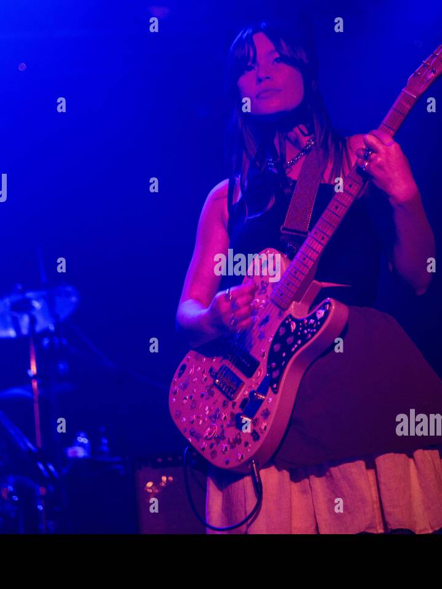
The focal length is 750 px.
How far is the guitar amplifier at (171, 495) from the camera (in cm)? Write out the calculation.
Edge pixels: (169, 455), (169, 534)
Physical size ≈ 30.4 cm
Size in pixels = 534 - 455 = 79 px
Depth = focal length * physical size / size in pixels = 750 * 30.4 / 79 = 288.6 cm
